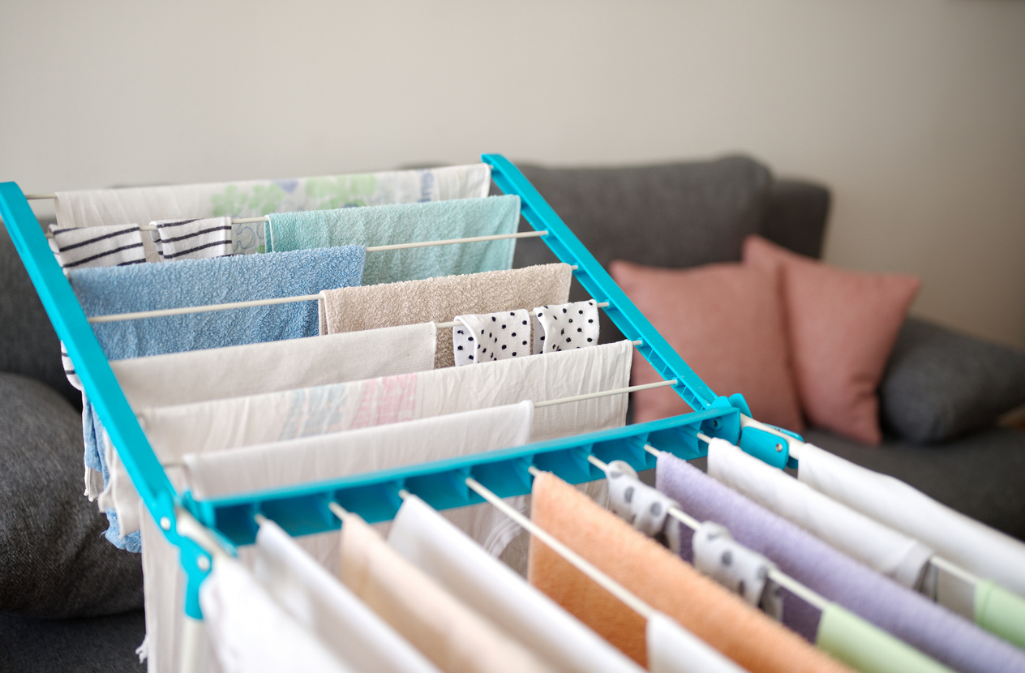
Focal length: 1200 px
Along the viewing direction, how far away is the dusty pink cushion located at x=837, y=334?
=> roughly 2.37 meters
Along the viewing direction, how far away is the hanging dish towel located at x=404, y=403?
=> roughly 1.16 meters
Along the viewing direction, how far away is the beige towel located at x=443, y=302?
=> roughly 1.29 meters
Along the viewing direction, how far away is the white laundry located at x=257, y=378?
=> roughly 1.16 meters
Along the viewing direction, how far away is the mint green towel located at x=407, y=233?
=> roughly 1.36 meters
